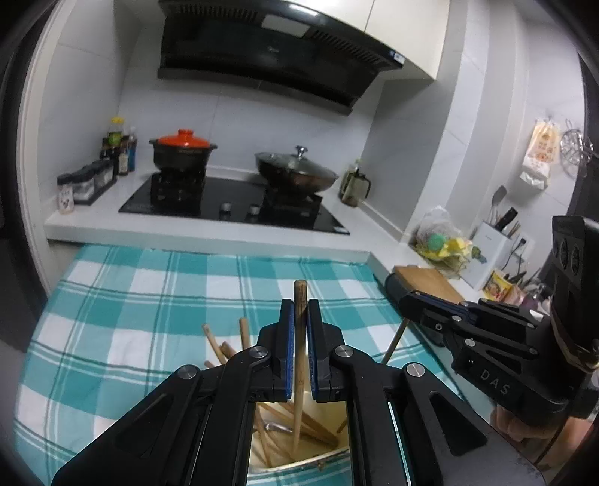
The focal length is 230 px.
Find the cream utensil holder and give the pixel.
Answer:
(299, 462)

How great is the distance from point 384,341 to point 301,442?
0.313 meters

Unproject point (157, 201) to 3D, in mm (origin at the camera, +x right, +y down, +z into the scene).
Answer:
(-436, -144, 613)

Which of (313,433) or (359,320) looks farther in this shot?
(359,320)

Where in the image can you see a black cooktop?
(232,201)

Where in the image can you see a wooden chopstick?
[299, 359]

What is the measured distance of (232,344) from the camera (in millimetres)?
368

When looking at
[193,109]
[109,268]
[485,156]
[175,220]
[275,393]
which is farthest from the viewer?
[193,109]

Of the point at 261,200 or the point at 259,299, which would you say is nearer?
the point at 259,299

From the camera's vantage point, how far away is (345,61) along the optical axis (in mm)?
688

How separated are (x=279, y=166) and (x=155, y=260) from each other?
1.493ft

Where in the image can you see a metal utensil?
(276, 426)

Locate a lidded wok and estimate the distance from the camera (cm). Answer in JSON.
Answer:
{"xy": [295, 171], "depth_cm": 69.6}

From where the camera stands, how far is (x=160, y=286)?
16.63 inches

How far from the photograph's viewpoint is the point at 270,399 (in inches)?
2.79

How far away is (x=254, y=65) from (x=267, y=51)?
0.268 ft

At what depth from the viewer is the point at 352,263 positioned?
72.7cm

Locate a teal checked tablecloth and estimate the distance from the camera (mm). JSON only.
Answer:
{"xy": [131, 317], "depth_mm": 332}

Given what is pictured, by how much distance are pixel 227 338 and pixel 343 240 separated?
0.488 meters

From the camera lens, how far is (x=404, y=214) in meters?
0.874

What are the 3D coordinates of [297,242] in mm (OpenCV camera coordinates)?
(-1, -16, 645)

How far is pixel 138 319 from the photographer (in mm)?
335

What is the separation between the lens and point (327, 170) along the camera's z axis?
0.852 meters
